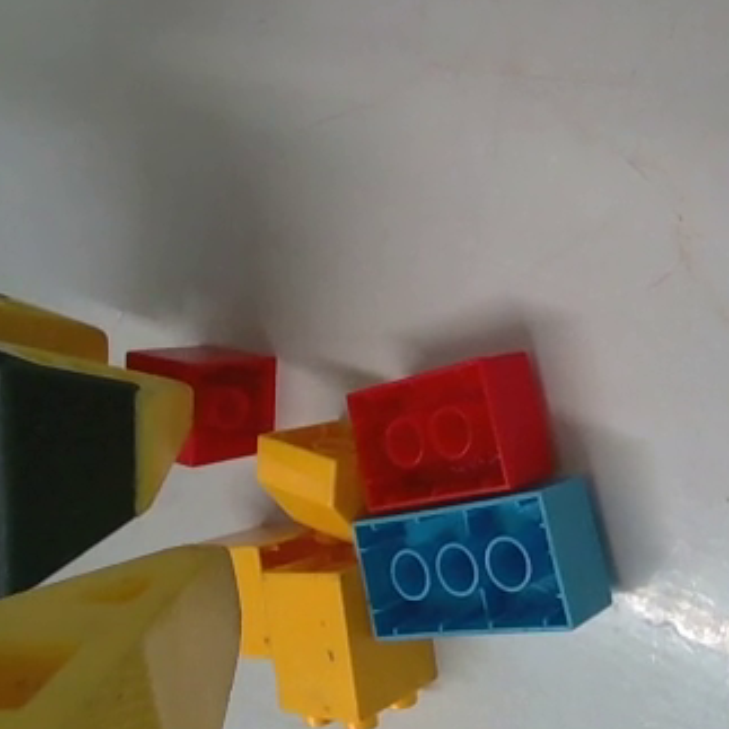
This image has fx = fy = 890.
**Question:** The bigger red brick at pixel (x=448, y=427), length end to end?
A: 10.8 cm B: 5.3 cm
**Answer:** B: 5.3 cm

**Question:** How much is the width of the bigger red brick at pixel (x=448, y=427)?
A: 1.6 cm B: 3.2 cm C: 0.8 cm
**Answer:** B: 3.2 cm

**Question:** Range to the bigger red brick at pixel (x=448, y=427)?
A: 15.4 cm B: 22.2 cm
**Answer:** B: 22.2 cm

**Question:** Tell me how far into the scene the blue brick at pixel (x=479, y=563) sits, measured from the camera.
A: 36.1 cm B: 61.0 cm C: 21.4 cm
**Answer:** C: 21.4 cm

